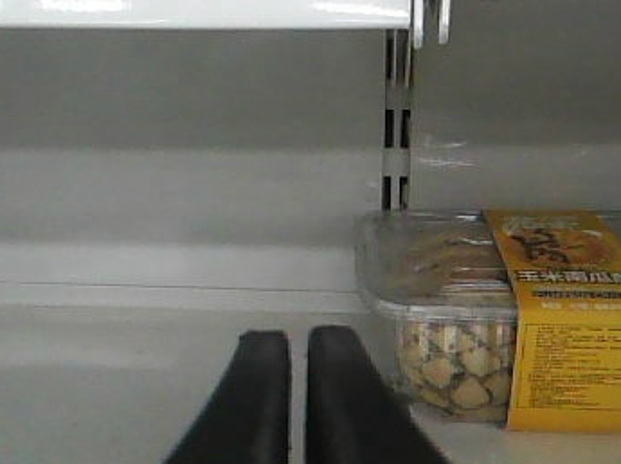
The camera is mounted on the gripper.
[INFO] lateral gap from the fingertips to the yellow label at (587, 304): 15.8 cm to the right
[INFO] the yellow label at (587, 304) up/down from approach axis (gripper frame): 16.7 cm down
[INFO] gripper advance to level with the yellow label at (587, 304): 31.4 cm
